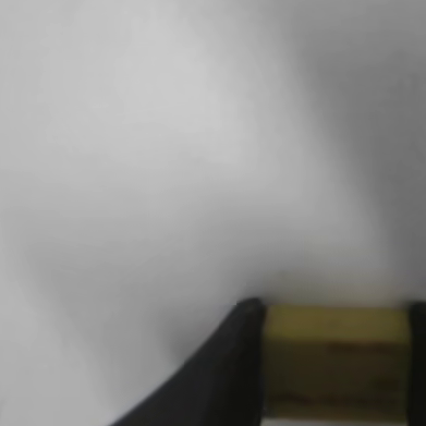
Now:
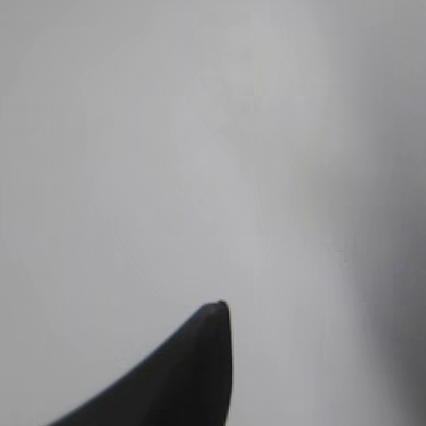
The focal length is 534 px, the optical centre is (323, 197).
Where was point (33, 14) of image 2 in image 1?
out of view
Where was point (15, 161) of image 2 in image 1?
out of view
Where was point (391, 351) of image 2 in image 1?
out of view
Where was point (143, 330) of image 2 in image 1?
out of view
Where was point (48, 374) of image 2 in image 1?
out of view
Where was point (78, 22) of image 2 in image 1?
out of view
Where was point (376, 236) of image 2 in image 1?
out of view
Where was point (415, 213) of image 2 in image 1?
out of view
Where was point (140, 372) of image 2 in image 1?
on the gripper
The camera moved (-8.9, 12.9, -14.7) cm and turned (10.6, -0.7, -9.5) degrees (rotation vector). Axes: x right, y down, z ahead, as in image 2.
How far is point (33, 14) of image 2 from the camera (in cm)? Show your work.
In image 1: out of view, so can't triangulate
Depth by eye ≈ 27.1 cm
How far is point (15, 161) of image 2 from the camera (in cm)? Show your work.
In image 1: out of view, so can't triangulate
Depth by eye ≈ 28.1 cm
